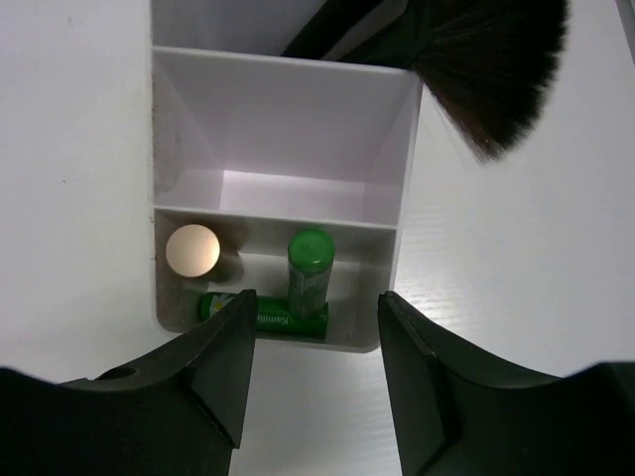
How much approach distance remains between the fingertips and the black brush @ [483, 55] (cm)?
The forward distance from the fingertips along the gripper's pointing direction to the black brush @ [483, 55] is 2.9 centimetres.
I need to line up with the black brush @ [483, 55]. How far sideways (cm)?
Measured left/right from the fingertips, the black brush @ [483, 55] sits 4.8 centimetres to the right.
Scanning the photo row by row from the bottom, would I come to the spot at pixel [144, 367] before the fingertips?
Yes.
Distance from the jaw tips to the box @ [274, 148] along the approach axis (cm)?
Moving straight along its axis, the tool tip reaches the level of the box @ [274, 148] after 8.6 centimetres.
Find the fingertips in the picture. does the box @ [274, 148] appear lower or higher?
In the picture, the box @ [274, 148] appears higher than the fingertips.
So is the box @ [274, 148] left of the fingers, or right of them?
To line up with the box @ [274, 148], the gripper must shift left.
